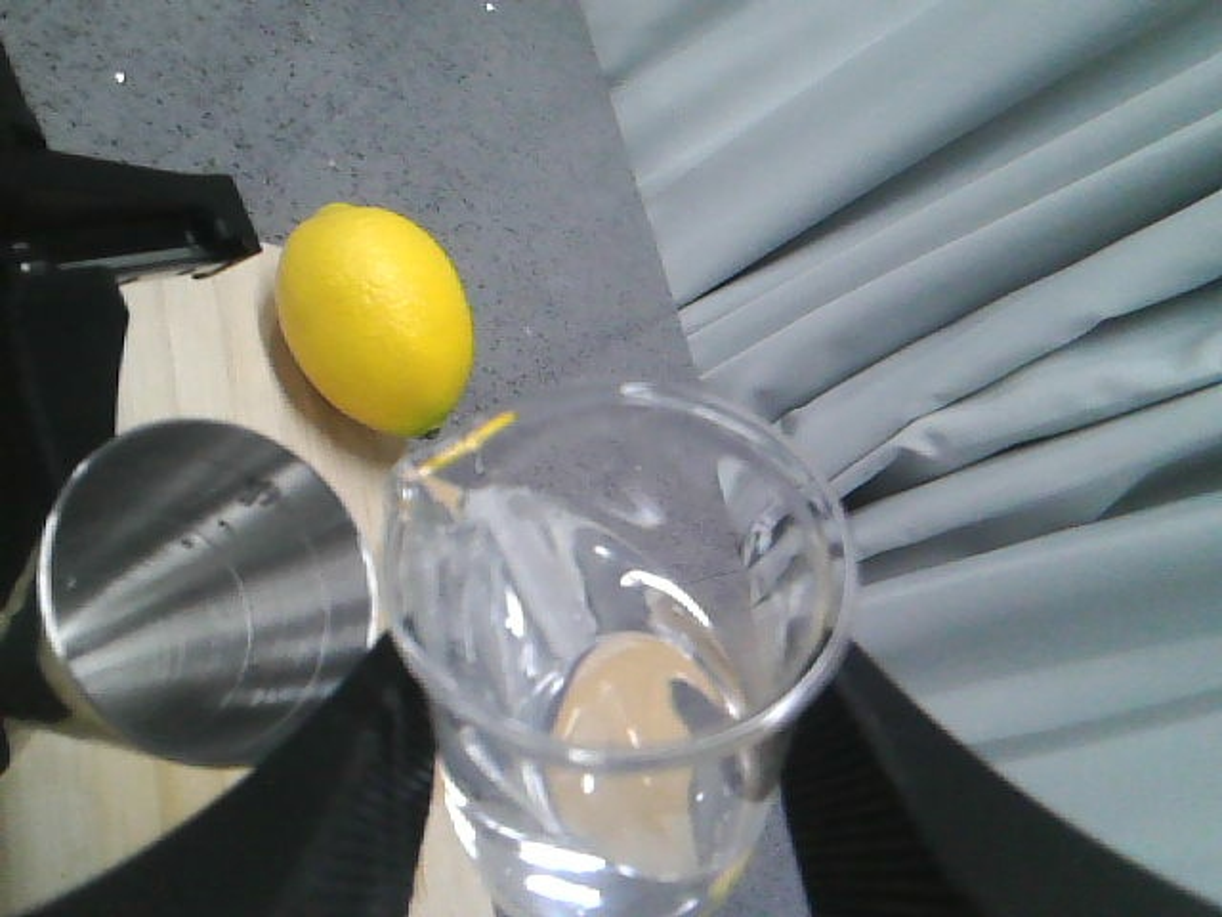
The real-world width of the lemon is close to 7.9 cm.
